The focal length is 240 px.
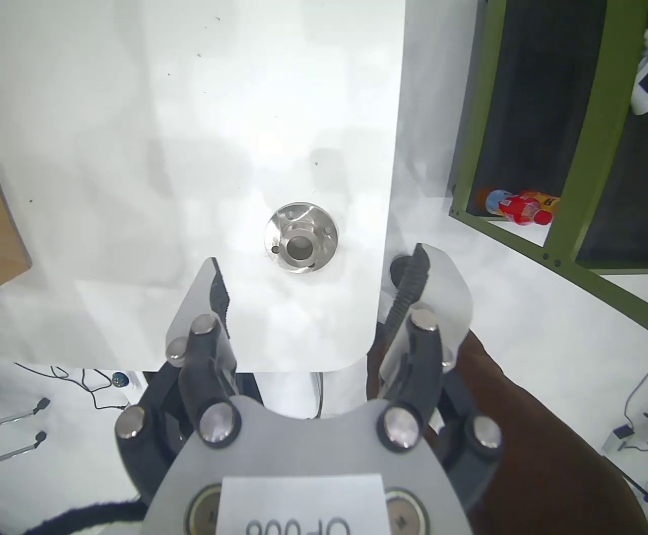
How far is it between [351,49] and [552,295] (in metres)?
1.246

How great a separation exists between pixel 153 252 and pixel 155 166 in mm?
72

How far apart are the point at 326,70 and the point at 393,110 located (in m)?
0.051

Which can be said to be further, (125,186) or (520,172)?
(520,172)

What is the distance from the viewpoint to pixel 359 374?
1122 mm

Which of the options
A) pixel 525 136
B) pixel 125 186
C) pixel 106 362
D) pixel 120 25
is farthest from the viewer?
pixel 525 136

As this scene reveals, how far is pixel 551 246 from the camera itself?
15.41 inches

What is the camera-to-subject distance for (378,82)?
0.503 feet

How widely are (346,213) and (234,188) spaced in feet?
0.287

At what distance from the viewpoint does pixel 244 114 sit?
0.163m

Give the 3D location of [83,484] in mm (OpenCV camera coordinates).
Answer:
(-1658, 1632, 1530)

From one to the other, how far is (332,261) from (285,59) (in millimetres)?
145

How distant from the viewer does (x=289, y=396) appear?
115.9 centimetres

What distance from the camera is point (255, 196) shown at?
0.186 m

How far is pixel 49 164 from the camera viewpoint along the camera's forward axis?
17.5 centimetres

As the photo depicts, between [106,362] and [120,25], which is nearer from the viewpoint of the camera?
[120,25]

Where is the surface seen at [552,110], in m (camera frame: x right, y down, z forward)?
(0.621, -0.385, 0.562)

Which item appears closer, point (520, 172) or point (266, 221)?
point (266, 221)

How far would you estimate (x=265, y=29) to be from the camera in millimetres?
141

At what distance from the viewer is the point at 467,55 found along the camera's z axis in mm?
620

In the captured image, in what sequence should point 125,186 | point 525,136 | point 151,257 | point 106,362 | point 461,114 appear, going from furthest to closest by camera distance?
point 461,114, point 525,136, point 106,362, point 151,257, point 125,186

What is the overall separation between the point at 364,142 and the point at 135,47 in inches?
6.35

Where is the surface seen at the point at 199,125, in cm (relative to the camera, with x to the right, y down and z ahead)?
(-8.0, -9.2, 16.6)
